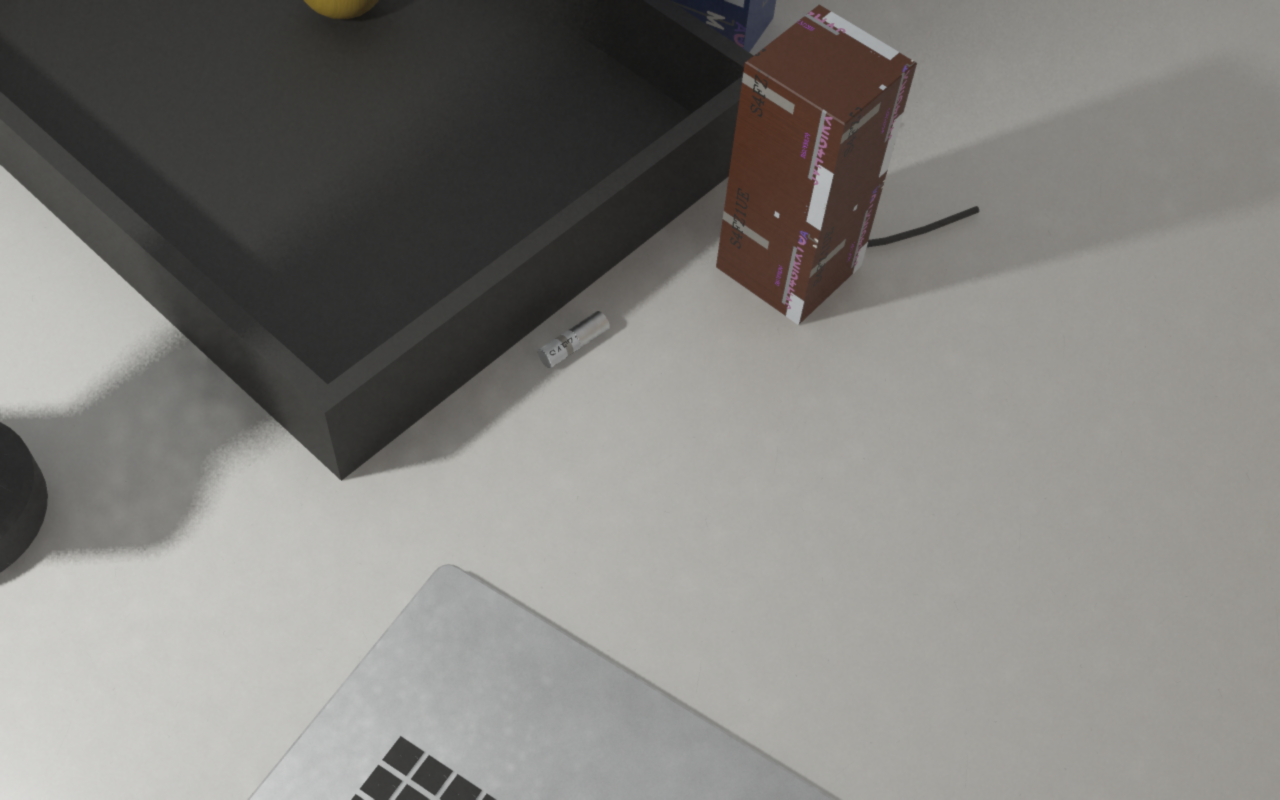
Is point (232, 216) in excess of 700 mm from the lens? -> yes
Does the box at (810, 160) or point (1130, 182) sit farther from the camera? -> point (1130, 182)
Is the gap between the camera and the battery at (573, 339) smaller than 530 mm? -> no
Work out how far point (1181, 225) is from the camera's viewpoint. -> 1016 mm
